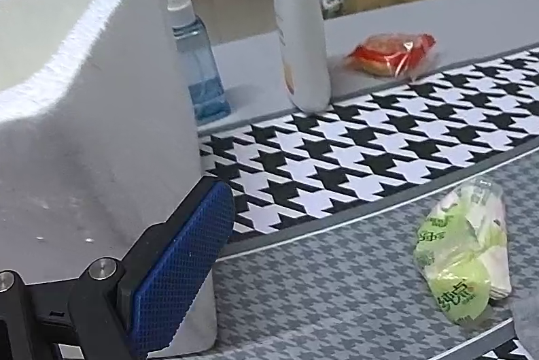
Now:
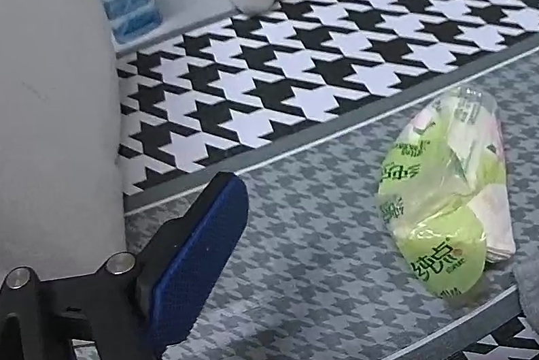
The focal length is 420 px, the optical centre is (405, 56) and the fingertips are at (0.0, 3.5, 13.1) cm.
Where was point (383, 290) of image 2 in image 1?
[416, 319]
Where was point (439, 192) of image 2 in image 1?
[459, 248]
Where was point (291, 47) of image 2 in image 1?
[344, 143]
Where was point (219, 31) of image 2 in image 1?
[282, 125]
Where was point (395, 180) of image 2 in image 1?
[427, 241]
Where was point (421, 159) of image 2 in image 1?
[446, 228]
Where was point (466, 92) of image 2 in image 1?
[480, 182]
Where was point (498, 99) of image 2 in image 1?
[504, 187]
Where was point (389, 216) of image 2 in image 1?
[423, 264]
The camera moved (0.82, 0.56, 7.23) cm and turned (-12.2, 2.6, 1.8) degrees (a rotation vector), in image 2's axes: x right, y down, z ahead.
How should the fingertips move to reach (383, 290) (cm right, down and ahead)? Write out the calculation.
In image 1: (416, 319)
Lens distortion: too large to triangulate
Depth ≈ 14.1 cm
Right of the camera ≈ -0.9 cm
Down from the camera ≈ 8.9 cm
Offset = (right, down, depth) − fingertips = (-0.9, 8.9, 14.1) − (0.0, 3.5, 13.1) = (-0.9, 5.4, 1.0) cm
Is that point where the fingertips would close? no
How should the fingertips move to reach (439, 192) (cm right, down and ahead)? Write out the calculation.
In image 1: (459, 248)
Lens distortion: too large to triangulate
Depth ≈ 14.0 cm
Right of the camera ≈ 1.2 cm
Down from the camera ≈ 4.7 cm
Offset = (right, down, depth) − fingertips = (1.2, 4.7, 14.0) − (0.0, 3.5, 13.1) = (1.2, 1.2, 0.9) cm
Is that point where the fingertips would close? maybe
